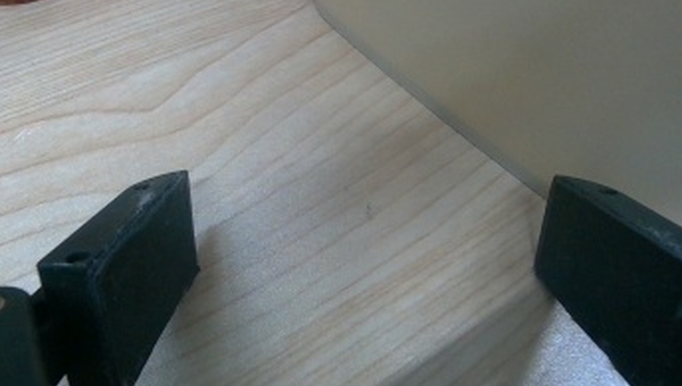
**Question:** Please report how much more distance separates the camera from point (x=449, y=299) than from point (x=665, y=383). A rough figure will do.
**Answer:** 33 mm

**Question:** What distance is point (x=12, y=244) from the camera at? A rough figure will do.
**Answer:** 101 mm

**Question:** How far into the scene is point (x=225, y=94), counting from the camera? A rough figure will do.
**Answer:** 121 mm

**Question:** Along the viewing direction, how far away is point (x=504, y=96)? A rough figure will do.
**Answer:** 101 mm

